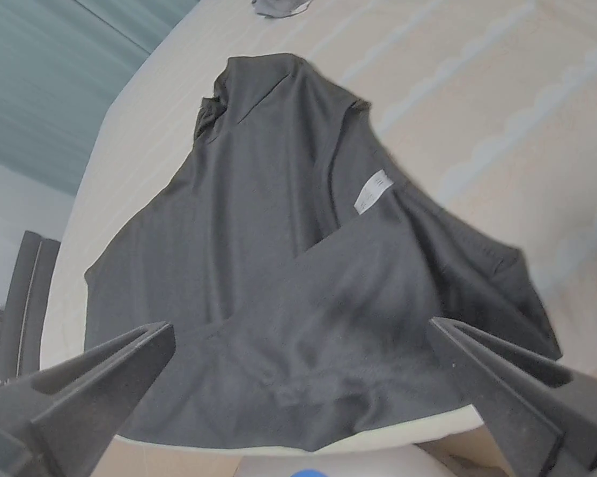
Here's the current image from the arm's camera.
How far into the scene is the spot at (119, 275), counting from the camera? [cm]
40.1 centimetres
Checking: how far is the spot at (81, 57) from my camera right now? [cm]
115.9 centimetres
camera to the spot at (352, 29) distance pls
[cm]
25.0 centimetres
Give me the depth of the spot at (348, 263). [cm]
17.9 centimetres
